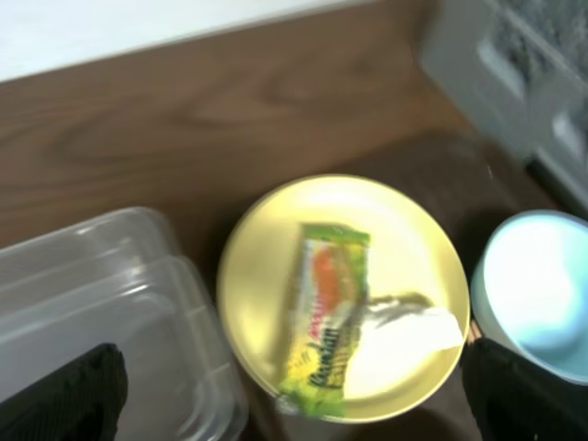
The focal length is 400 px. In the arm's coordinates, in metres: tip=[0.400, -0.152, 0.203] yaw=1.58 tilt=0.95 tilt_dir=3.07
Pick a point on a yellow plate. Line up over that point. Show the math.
Yellow plate: at (414, 265)
Going straight down, the gripper lands at: (258, 407)
Offset right in the image ≈ 0.121 m
Offset up in the image ≈ 0.105 m
Image right, in the arm's axes = (cos(yaw), sin(yaw)) = (cos(1.58), sin(1.58)) = (-0.009, 1.000)
Image up, in the arm's axes = (-sin(yaw), cos(yaw)) = (-1.000, -0.009)
Move = offset right · image right + offset up · image up = 0.121 · (-0.009, 1.000) + 0.105 · (-1.000, -0.009) = (-0.106, 0.120) m
Goal = tip + move = (0.400, -0.152) + (-0.106, 0.120) = (0.294, -0.032) m
Distance to move = √((-0.106)² + 0.120²) = 0.160 m
Lined up to begin with (within 0.02 m)? 0.160 ≥ 0.02, so no
